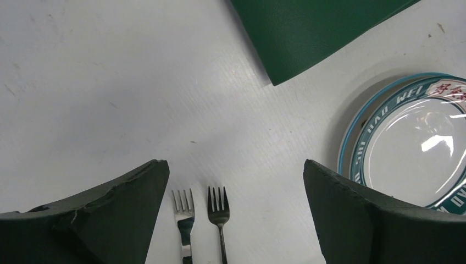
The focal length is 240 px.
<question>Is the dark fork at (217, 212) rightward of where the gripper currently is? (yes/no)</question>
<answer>no</answer>
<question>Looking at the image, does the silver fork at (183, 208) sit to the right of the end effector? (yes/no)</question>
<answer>no</answer>
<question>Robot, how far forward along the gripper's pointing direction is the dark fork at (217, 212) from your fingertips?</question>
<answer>approx. 4.0 cm</answer>
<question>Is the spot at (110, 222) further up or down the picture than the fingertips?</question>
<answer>down</answer>
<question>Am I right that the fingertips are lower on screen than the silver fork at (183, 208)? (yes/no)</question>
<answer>no</answer>
